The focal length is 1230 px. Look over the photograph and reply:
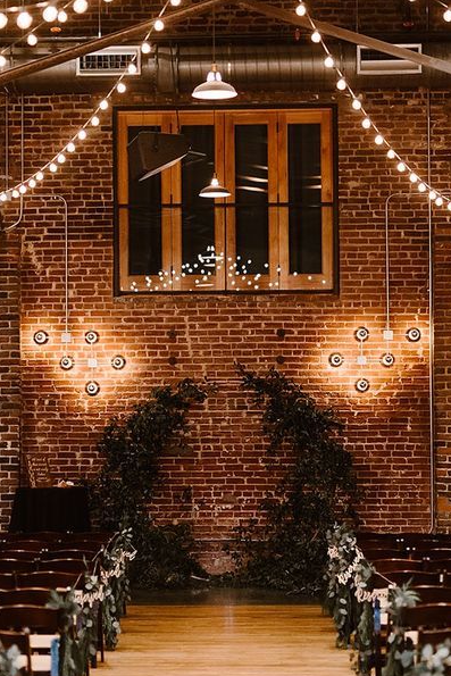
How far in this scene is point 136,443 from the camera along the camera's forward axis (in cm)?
1405

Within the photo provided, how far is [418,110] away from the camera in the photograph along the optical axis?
47.4 ft

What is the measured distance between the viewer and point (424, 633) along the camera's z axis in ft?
20.4

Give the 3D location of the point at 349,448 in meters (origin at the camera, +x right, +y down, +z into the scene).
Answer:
(1.44, 1.28, 14.34)

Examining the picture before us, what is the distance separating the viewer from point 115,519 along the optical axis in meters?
14.1

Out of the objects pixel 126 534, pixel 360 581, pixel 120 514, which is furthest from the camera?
pixel 120 514

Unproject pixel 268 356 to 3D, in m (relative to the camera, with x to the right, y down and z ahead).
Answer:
(0.51, 0.21, 14.40)

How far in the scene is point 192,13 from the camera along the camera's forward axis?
9.04 m

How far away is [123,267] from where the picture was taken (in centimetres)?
1459

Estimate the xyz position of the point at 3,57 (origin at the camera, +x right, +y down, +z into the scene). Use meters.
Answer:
(-2.36, -2.99, 13.02)

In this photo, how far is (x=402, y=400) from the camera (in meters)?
14.4

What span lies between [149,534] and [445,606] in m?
7.01

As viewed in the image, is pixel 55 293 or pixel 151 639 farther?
pixel 55 293

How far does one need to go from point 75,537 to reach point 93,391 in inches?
116

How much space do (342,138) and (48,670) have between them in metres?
8.74

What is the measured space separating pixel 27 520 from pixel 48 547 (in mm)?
2499

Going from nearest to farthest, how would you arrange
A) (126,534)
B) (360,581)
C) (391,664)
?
(391,664) → (360,581) → (126,534)

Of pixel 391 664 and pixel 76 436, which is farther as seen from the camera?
pixel 76 436

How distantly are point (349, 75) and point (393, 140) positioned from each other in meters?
1.22

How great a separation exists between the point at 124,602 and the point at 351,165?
233 inches

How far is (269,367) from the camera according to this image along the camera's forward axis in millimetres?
14385

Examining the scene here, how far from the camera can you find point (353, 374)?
1439 centimetres

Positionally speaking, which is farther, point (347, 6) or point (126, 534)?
point (347, 6)
